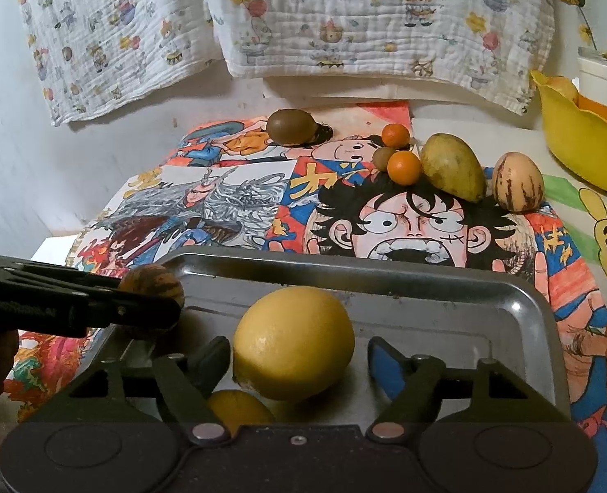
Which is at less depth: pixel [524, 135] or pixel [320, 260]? Should be pixel [320, 260].
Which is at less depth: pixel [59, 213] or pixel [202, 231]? Should be pixel [202, 231].
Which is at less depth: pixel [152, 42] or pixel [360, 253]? Should be pixel [360, 253].
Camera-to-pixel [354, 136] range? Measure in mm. It's roughly 390mm from the lens.
